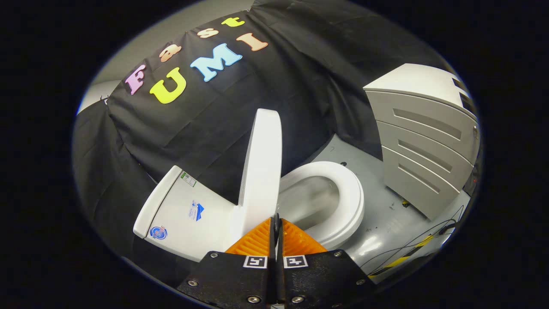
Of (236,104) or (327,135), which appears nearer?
(236,104)

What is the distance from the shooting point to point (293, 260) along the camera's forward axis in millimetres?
61

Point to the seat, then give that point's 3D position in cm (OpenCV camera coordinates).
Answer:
(343, 193), at (15.3, 9.0, 30.1)

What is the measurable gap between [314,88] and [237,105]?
0.66 meters

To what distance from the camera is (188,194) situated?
0.39m

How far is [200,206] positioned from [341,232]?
0.42m

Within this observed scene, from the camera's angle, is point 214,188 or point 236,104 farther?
point 214,188

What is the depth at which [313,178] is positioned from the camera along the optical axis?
41.4 cm

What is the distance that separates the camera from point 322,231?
25.9 cm

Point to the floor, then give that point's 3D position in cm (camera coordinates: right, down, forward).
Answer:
(381, 223), at (49.7, 34.9, 47.3)

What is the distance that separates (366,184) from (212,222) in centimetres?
79.1

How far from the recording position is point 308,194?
0.45 m

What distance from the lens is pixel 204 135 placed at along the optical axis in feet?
3.26

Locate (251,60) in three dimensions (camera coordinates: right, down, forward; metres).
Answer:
(-0.227, -0.950, 0.869)

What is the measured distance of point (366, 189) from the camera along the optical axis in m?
0.67

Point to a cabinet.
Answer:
(424,137)

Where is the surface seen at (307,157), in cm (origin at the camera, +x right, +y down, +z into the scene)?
(25.7, -2.6, 125.0)

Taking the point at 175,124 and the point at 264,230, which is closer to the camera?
the point at 264,230

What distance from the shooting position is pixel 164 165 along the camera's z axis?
0.95m

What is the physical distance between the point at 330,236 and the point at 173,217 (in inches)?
15.68

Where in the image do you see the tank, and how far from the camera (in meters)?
[188, 214], 0.330 meters

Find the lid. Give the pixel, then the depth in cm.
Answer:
(261,167), 14.1 cm
